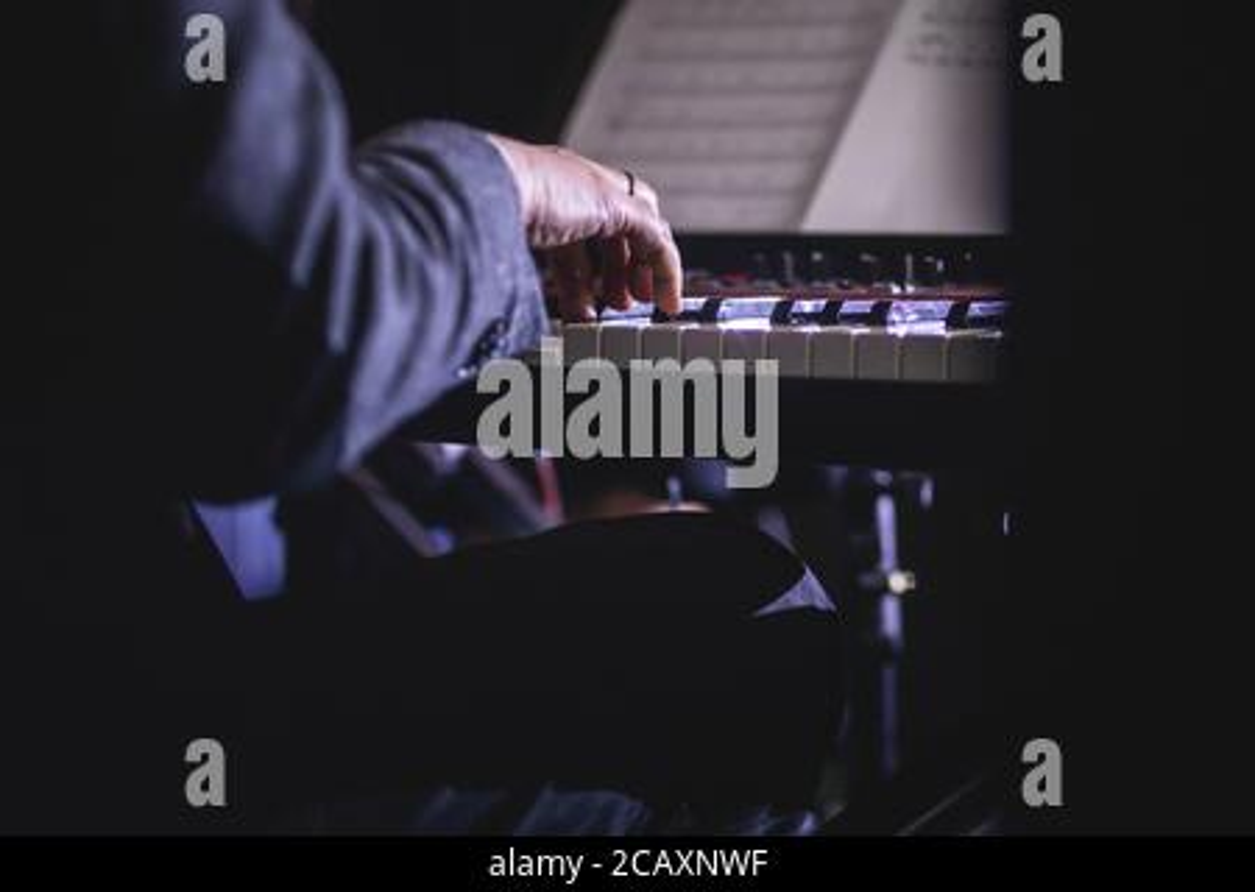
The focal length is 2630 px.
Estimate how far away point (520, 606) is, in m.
1.43
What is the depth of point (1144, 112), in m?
1.27
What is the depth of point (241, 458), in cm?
107.4
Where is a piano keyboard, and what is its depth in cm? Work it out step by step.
Position in the image: (812, 338)
Edge pixels: (556, 333), (1002, 338)
Apparent size = sqrt((1002 - 556)^2 + (338 - 333)^2) = 446 px
True size: about 25.0 cm
Depth = focal length * true size / apparent size = 2630 * 25.0 / 446 = 147.4 cm
